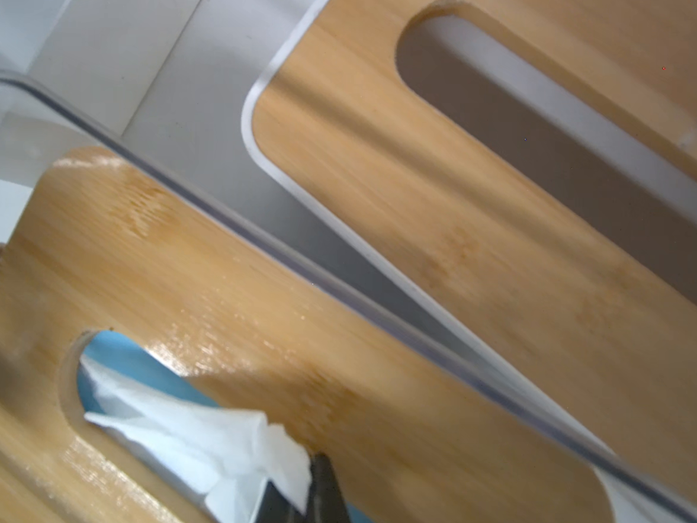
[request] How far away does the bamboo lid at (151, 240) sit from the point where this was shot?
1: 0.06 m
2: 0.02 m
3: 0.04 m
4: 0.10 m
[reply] 4: 0.10 m
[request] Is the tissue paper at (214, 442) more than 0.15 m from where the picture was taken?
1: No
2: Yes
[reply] 1: No
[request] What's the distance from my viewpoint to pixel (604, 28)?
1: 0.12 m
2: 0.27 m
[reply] 1: 0.12 m
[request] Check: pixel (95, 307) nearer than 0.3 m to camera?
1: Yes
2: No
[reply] 1: Yes
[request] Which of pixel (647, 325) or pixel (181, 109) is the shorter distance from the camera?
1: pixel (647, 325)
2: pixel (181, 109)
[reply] 1: pixel (647, 325)
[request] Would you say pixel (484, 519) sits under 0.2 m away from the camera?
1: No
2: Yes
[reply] 2: Yes
